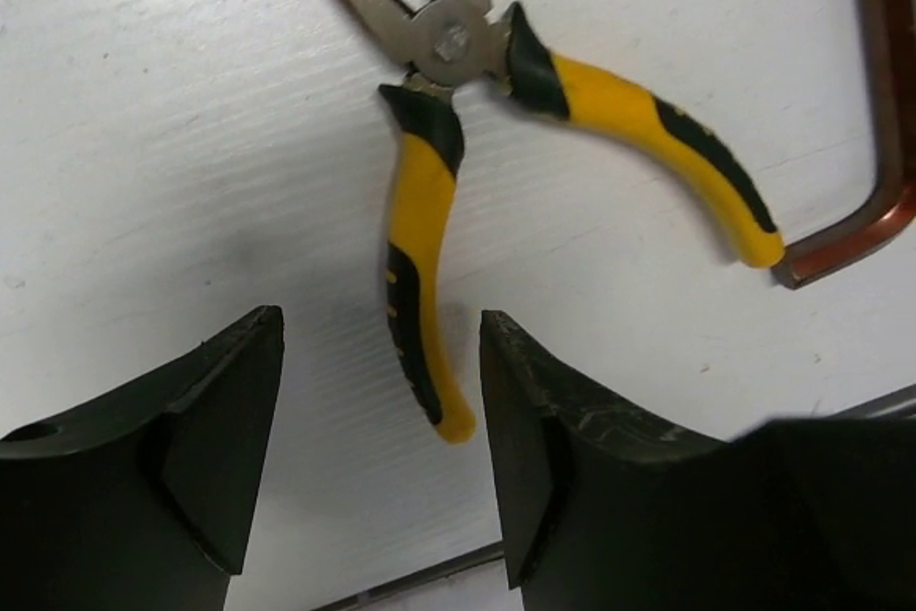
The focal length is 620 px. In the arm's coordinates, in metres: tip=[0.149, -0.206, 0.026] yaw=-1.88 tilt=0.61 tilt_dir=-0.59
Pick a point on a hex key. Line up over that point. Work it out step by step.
Hex key: pixel (827, 251)
Spot straight below the gripper: (370, 301)
Offset right in the image ≈ 0.129 m
Offset up in the image ≈ 0.010 m
Image right, in the arm's axes = (cos(yaw), sin(yaw)) = (cos(-1.88), sin(-1.88)) = (-0.304, -0.953)
Image up, in the arm's axes = (-sin(yaw), cos(yaw)) = (0.953, -0.304)
Move = offset right × image right + offset up × image up = 0.129 × (-0.304, -0.953) + 0.010 × (0.953, -0.304) = (-0.030, -0.126) m
New position = tip + move = (0.149, -0.206) + (-0.030, -0.126) = (0.119, -0.332) m
Distance to move = √((-0.030)² + (-0.126)²) = 0.130 m
Lined up before moving (within 0.02 m)? 0.130 ≥ 0.02, so no
